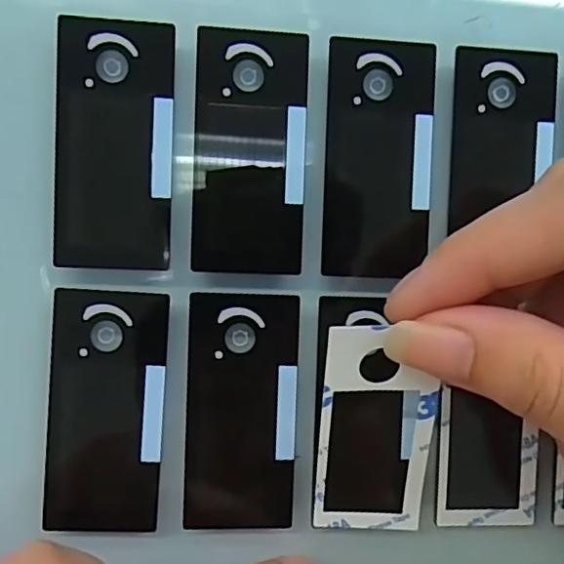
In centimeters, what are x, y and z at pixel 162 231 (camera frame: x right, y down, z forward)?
(-2.9, -1.2, 14.6)

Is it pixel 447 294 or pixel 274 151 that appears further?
pixel 274 151

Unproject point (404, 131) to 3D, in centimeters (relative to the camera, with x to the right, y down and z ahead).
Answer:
(3.1, -3.9, 15.1)

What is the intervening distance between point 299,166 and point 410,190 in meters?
0.029

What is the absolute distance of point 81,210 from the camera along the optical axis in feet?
0.469

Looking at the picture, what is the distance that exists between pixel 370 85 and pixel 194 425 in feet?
0.318

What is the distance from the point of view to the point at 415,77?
0.151 metres

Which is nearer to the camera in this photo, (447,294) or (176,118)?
(447,294)

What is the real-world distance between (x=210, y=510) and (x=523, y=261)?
0.097m

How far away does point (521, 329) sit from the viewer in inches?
4.52

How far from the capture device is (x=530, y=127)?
0.504 feet

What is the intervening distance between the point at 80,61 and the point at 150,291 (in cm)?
5.7

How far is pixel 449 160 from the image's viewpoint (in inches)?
6.01

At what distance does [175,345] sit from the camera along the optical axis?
0.484 feet

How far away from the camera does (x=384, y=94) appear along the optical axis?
15.0 cm

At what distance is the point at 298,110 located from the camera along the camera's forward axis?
148 millimetres

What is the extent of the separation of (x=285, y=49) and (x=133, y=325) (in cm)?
7.8

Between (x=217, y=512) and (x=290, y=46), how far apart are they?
0.119 m

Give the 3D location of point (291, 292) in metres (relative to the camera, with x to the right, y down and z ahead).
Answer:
(0.002, 0.003, 0.150)

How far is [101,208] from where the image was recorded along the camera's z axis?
0.144m
